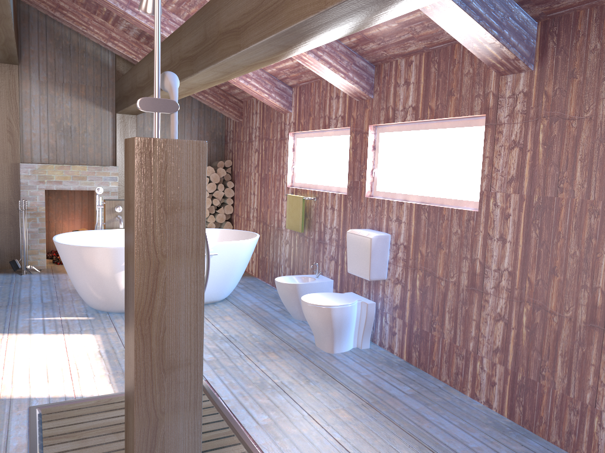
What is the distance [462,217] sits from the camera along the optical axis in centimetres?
331

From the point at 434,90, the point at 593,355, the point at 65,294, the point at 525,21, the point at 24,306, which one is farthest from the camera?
the point at 65,294

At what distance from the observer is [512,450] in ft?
8.77

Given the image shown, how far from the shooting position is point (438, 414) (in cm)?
303

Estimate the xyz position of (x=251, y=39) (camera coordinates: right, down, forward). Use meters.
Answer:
(-0.25, -0.93, 2.60)

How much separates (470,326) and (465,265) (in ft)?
1.25

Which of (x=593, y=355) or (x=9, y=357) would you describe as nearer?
(x=593, y=355)

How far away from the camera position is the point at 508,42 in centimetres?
271

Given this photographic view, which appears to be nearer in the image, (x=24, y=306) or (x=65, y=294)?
(x=24, y=306)

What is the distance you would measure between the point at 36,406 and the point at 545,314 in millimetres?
2825

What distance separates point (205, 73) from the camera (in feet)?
11.3

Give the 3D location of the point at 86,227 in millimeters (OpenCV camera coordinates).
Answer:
(-3287, 22, 7974)

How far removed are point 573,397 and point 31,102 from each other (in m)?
6.48

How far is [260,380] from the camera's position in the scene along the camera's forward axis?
3.42 metres

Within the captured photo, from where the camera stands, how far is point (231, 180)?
7340 millimetres

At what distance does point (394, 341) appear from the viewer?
3.97 meters

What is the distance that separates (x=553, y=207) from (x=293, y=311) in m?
2.57

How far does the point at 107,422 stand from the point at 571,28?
10.3 feet

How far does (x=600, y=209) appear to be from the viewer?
2491mm

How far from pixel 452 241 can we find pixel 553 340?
2.94ft

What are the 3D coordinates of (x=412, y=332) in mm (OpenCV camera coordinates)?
(791, 770, 3783)

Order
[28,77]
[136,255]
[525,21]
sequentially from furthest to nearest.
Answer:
[28,77], [525,21], [136,255]

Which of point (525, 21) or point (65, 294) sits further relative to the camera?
point (65, 294)
